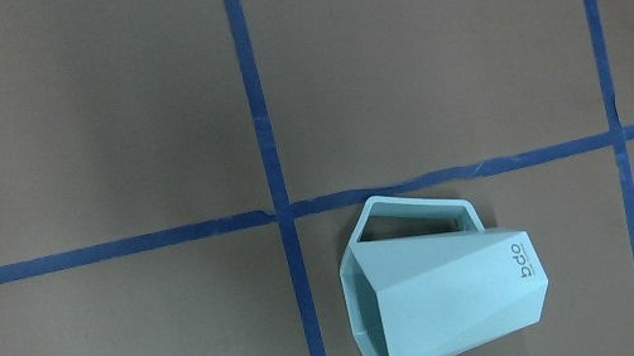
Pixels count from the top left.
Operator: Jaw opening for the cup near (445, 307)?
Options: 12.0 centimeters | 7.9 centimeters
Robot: 12.0 centimeters
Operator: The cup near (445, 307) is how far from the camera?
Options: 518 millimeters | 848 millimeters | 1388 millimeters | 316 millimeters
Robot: 316 millimeters
